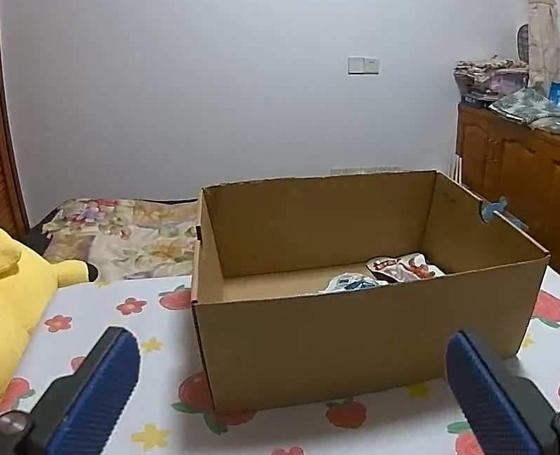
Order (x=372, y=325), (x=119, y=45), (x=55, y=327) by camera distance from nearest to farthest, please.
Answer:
1. (x=372, y=325)
2. (x=55, y=327)
3. (x=119, y=45)

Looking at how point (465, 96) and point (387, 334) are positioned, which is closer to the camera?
point (387, 334)

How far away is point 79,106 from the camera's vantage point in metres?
1.994

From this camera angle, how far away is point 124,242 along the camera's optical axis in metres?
1.245

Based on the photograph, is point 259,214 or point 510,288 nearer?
point 510,288

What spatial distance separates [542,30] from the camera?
1704 millimetres

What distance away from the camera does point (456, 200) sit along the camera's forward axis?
1.590 feet

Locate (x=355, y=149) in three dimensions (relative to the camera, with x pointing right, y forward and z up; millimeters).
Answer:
(410, 2303, 426)

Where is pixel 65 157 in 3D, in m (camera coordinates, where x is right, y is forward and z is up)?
(-1.157, 2.093, 0.366)

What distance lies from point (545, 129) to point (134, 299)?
176.5cm

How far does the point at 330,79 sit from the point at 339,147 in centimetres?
37.5

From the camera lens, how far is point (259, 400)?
0.342 metres

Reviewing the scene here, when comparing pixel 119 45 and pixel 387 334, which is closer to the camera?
pixel 387 334

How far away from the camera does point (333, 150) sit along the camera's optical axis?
2292 mm

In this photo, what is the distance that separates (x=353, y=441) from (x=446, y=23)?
7.641 ft

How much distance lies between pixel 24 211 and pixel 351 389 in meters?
1.263

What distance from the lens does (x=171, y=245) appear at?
4.123 feet

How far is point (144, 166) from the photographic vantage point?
218.3 centimetres

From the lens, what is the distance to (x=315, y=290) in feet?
1.688

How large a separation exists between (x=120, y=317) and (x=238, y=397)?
20.5cm

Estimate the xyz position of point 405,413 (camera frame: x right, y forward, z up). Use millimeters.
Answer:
(107, 336, -161)

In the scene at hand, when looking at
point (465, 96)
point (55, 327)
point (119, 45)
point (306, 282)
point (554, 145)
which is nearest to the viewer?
point (55, 327)

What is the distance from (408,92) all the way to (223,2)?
1092mm
